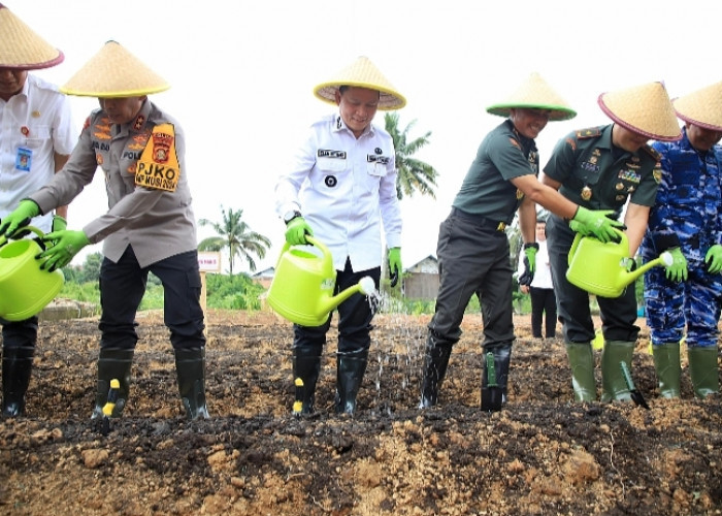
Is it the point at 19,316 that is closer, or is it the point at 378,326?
the point at 19,316

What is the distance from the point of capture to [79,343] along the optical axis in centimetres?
653

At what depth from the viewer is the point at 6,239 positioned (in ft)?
8.94

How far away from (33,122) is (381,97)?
63.3 inches

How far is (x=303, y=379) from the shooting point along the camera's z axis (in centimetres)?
314

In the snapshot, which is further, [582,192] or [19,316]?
[582,192]

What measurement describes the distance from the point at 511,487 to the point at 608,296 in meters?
1.35

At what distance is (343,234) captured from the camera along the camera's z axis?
3.14 meters

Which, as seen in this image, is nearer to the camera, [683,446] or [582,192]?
[683,446]

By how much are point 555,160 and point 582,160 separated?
13 cm

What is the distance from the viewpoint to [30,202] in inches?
110

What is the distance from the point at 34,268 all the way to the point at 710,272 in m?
3.21

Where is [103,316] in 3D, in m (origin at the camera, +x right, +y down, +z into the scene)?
(-1.15, 0.26, 2.98)

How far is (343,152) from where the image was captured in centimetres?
314

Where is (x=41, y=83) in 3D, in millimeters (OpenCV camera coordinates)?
(-1463, -801, 3064)

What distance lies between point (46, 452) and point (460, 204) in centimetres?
204

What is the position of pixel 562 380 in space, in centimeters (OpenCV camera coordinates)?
(123, 74, 407)

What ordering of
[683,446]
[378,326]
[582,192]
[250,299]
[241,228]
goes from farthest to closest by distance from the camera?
1. [241,228]
2. [250,299]
3. [378,326]
4. [582,192]
5. [683,446]

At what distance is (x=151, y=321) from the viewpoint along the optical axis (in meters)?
10.6

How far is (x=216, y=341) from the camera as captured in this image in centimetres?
698

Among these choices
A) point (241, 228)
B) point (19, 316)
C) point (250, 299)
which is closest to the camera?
point (19, 316)

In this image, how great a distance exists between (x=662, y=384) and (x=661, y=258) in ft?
2.99

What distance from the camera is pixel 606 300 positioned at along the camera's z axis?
10.9ft
